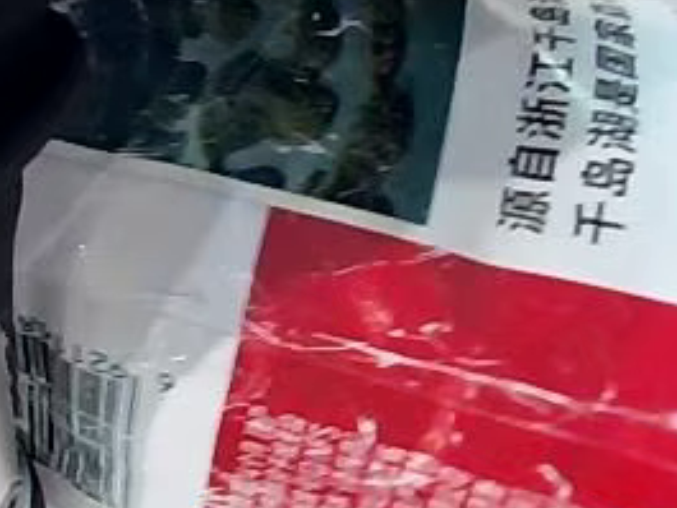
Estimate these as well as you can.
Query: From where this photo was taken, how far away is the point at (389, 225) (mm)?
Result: 80 mm
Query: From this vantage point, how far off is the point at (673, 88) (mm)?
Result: 87 mm
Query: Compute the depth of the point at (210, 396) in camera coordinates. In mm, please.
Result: 77 mm
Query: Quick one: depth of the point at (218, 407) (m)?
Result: 0.078 m
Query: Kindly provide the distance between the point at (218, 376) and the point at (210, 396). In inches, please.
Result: 0.1 in
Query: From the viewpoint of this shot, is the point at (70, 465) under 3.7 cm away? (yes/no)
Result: no
